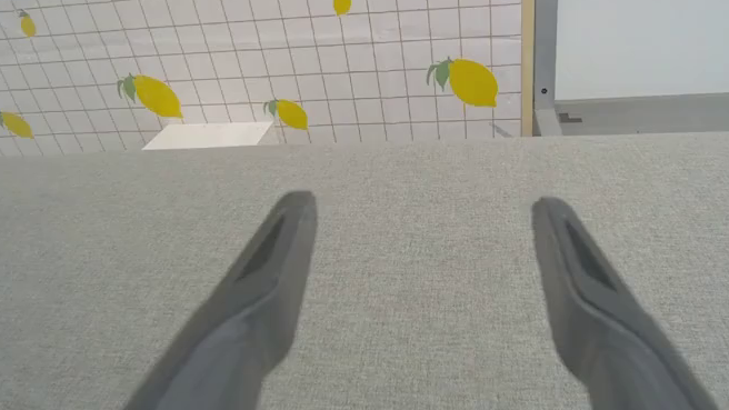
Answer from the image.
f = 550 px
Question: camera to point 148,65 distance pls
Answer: It's 1009 millimeters away.

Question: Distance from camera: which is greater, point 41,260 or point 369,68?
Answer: My answer is point 369,68.

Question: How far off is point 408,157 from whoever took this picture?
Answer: Maybe 425 millimeters.

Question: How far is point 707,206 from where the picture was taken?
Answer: Roughly 321 millimeters.

